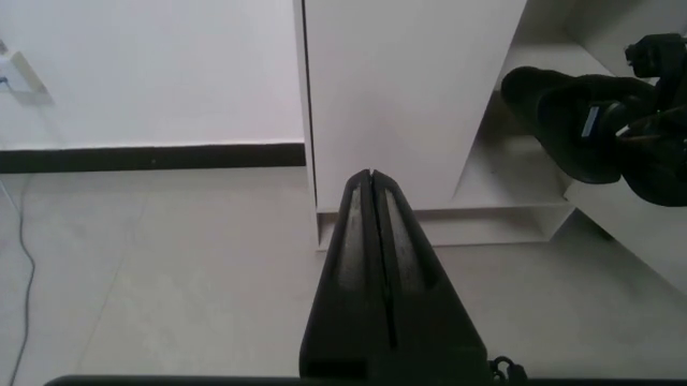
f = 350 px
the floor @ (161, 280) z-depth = 0.582 m.
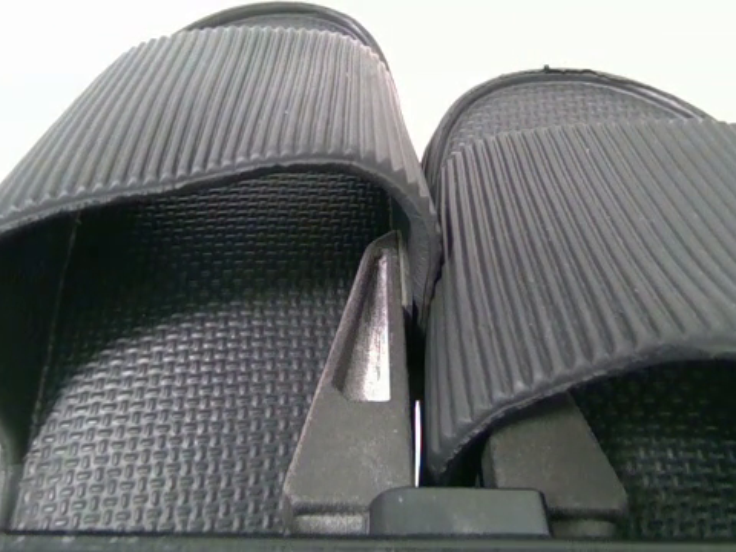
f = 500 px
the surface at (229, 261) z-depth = 0.127 m.
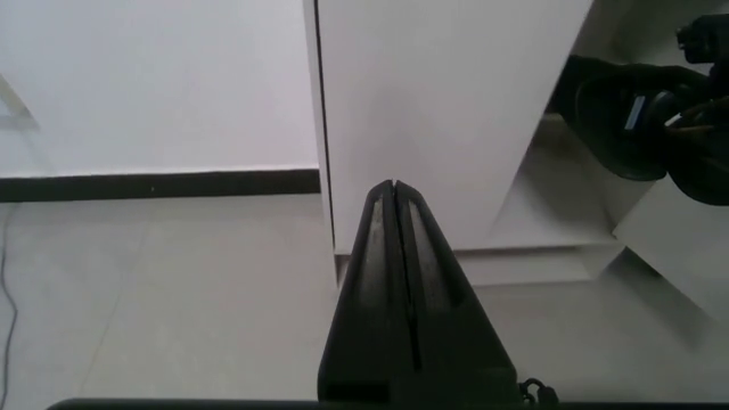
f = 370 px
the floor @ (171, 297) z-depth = 0.573 m.
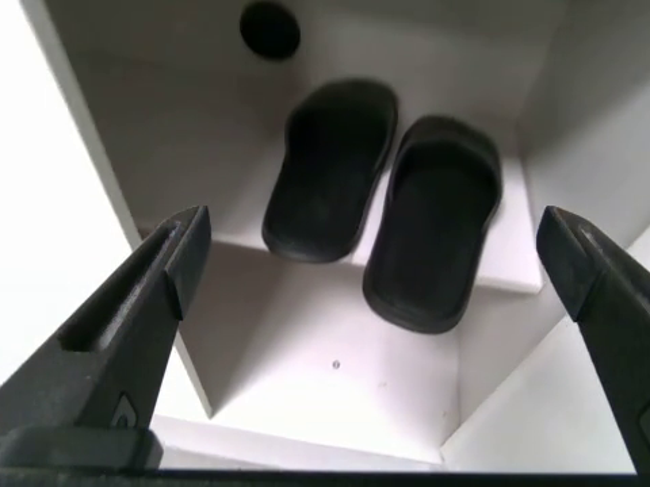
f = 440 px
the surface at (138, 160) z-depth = 0.384 m.
